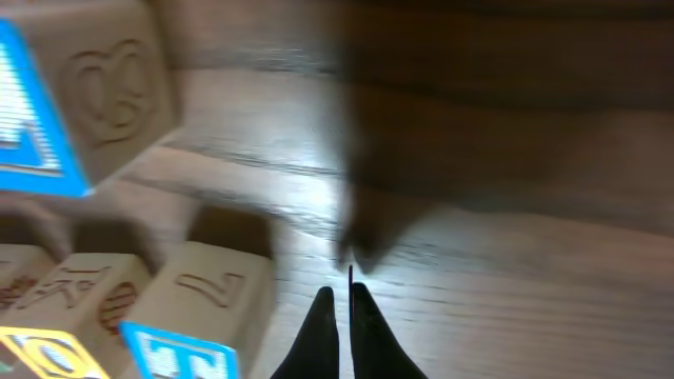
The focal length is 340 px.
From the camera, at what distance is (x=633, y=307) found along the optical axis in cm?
9.1

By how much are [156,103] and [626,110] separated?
9.7 centimetres

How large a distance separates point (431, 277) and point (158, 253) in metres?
0.088

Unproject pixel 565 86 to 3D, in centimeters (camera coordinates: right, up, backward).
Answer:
(4.5, 1.9, -6.5)

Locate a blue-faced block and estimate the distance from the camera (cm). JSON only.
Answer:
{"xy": [63, 105], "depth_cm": 5.3}

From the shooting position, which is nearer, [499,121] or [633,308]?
[499,121]

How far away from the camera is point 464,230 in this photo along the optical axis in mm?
87

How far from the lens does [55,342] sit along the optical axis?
3.66 inches

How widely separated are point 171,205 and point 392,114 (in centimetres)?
7.0

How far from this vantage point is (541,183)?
0.077 meters

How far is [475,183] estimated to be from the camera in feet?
0.261

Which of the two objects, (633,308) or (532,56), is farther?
(633,308)

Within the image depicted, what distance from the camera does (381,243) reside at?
9.4 centimetres

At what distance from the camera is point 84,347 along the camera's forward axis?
93 mm

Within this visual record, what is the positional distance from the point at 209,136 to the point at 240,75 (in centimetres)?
1.9

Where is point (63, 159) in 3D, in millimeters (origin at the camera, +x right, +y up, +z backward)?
(-45, 5, -57)

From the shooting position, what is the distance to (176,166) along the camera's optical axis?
9.2cm

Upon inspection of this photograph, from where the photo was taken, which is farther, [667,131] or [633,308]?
[633,308]
